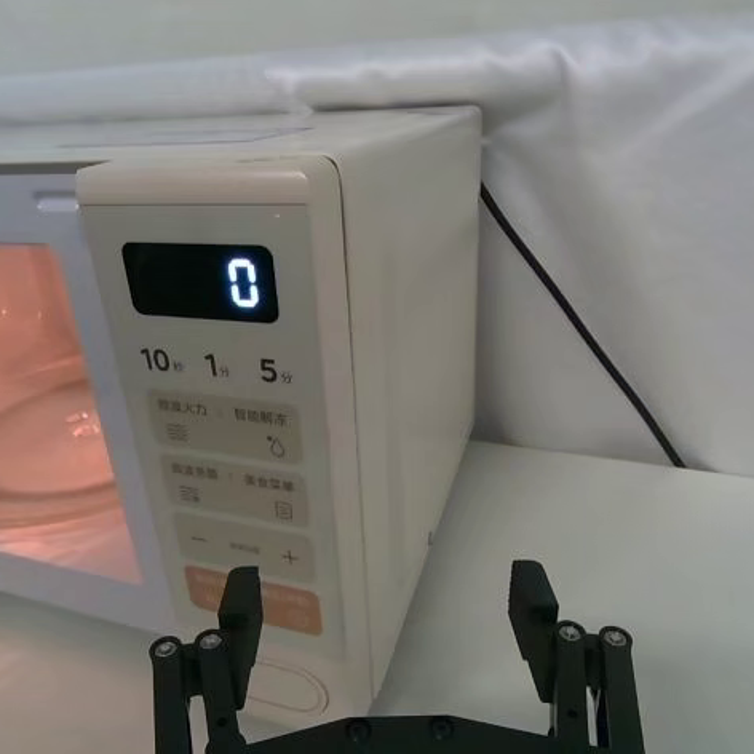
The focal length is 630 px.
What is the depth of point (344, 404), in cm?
20.6
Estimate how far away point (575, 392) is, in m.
0.482
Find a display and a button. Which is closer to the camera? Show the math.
Display: pixel (198, 283), depth ≈ 19.3 cm
Button: pixel (301, 687), depth ≈ 26.1 cm
Compare the depths: 19.3 < 26.1
Closer to the camera: display
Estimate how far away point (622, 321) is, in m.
0.441
